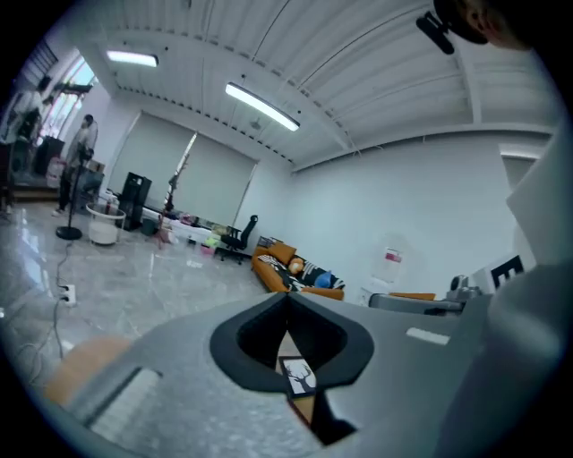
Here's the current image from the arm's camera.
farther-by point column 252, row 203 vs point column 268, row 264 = 0.95 meters
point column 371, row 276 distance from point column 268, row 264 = 1.42 meters
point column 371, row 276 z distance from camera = 1.18 meters
